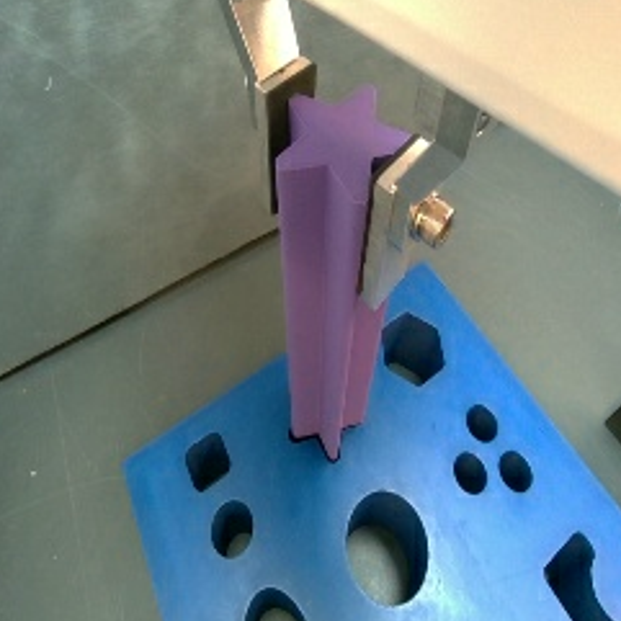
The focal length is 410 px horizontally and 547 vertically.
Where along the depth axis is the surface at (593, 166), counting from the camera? 6.2 cm
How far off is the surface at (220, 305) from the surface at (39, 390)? 14.4 cm
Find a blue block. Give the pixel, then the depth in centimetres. (266, 498), 21.8 cm
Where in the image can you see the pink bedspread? No pink bedspread in view
